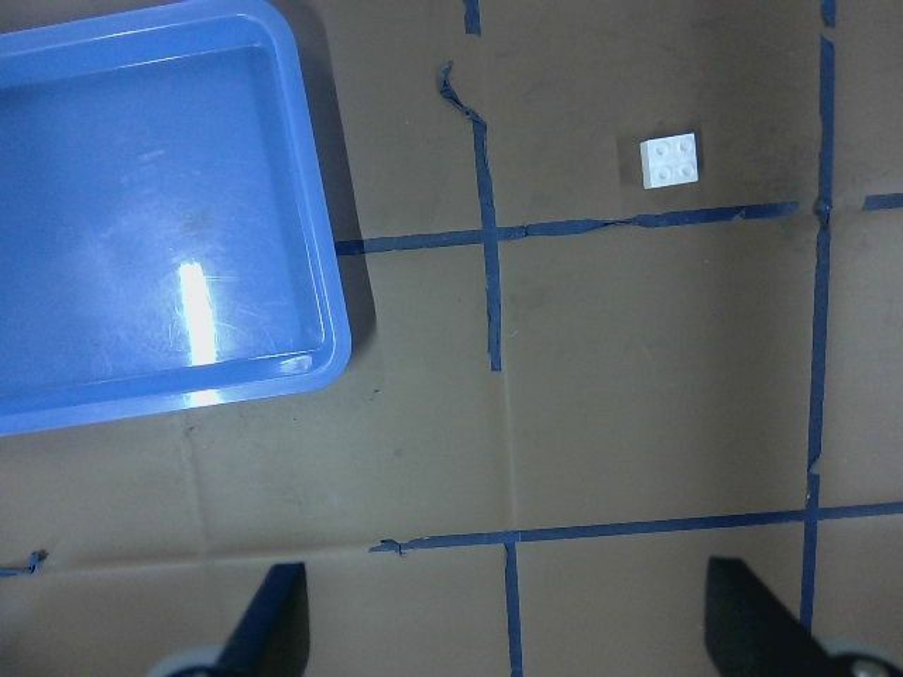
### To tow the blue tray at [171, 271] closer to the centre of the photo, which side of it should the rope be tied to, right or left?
right

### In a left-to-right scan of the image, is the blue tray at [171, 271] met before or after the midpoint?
before

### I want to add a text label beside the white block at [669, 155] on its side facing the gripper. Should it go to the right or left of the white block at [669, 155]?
left

